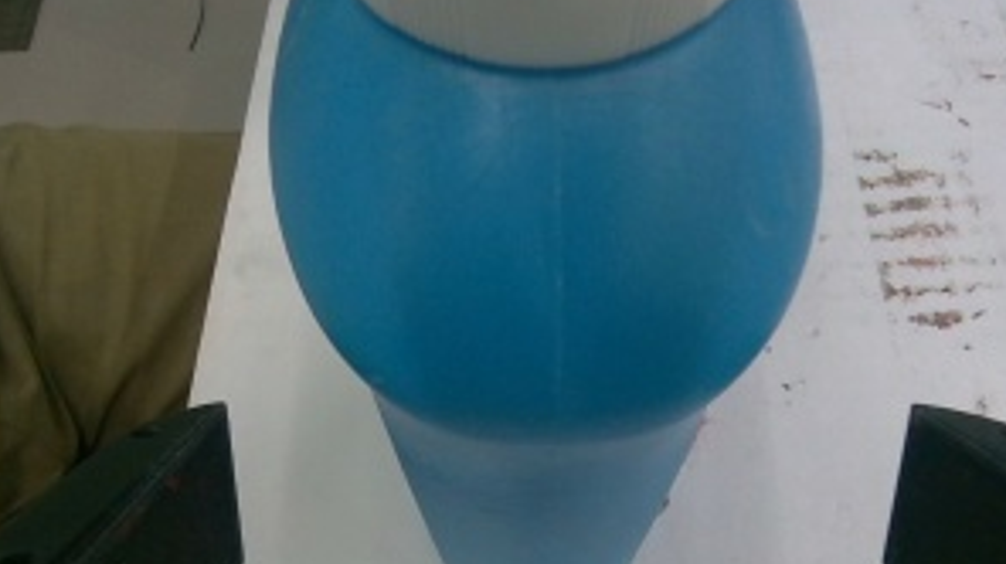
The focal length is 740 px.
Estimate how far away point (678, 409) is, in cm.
6.5
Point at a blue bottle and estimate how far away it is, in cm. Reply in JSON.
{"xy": [545, 215], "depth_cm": 5.5}
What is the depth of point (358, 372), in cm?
6.5
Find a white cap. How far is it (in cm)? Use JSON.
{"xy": [548, 28], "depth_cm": 4.8}
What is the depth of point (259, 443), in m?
0.226
